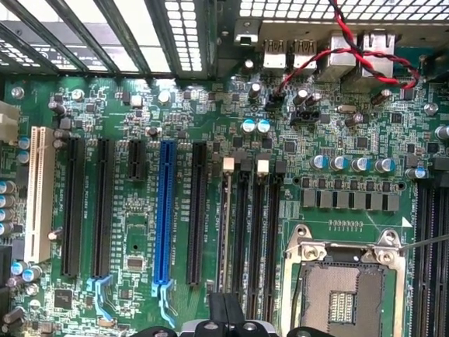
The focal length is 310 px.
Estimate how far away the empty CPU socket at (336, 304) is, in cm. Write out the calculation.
Actual size ≈ 5.0 cm
Edge pixels: (302, 302), (381, 308)
Size in pixels = sqrt((381 - 302)^2 + (308 - 302)^2) = 79 px
Distance from the camera = focal length * actual size / size in pixels = 310 * 5.0 / 79 = 19.6 cm
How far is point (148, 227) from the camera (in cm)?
20.2
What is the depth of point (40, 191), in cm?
19.1
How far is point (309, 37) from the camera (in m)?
0.18
